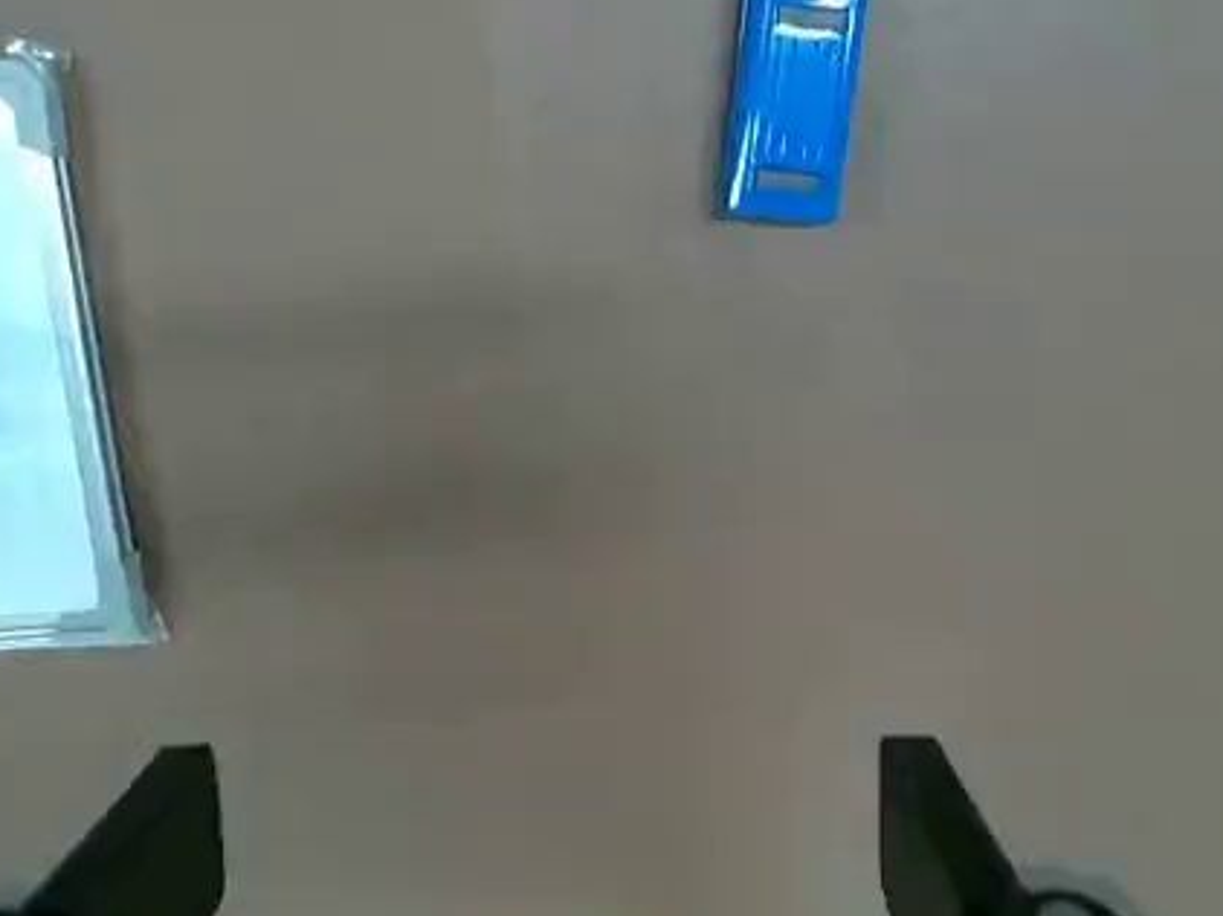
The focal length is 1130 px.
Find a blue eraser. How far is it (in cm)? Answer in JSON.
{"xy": [801, 21], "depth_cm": 49.6}
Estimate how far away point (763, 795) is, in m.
0.607
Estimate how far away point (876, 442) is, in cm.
56.6
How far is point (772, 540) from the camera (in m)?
0.577
